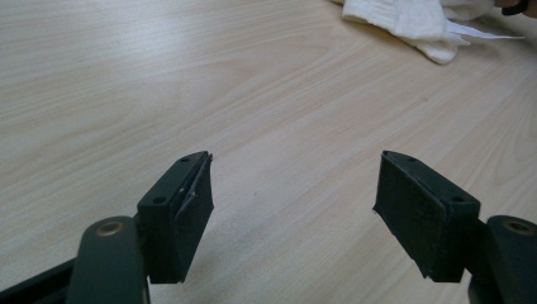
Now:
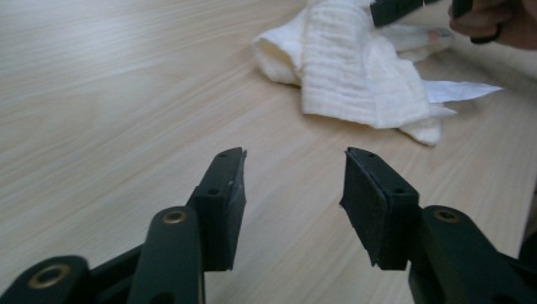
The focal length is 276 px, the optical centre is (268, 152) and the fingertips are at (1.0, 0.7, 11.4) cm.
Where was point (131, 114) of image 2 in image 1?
[208, 104]
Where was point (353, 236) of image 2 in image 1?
[396, 243]
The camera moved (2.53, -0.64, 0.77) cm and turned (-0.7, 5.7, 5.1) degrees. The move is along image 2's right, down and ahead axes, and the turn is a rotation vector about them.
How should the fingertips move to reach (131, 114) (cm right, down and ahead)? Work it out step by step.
Match in image 1: (208, 104)
Lens distortion: small
Corrected for the turn = (208, 104) rotated by (0.7, -5.7, -5.1) degrees = (174, 106)
Disparity in x = 174 - 131 = 43 px
Pixels from centre = 174 - 268 = -94 px
Depth = (focal length × move right - pixels from centre × move ahead) / disparity = (276 × 2.53 - (-94) × 0.77) / 43 = (698.28 - (-72.38)) / 43 = 770.66 / 43 = 17.9 cm
Right of the camera = (x - centre x) × depth / focal length = (131 - 268) × 17.9 / 276 = -8.9 cm
Down from the camera = (y - centre y) × depth / focal length = (114 - 152) × 17.9 / 276 = -2.5 cm
From the fingertips = (right, down, depth) - fingertips = (-8.9, -2.5, 17.9) - (1.0, 0.7, 11.4) = (-9.9, -3.2, 6.5) cm
Between the fingers? no
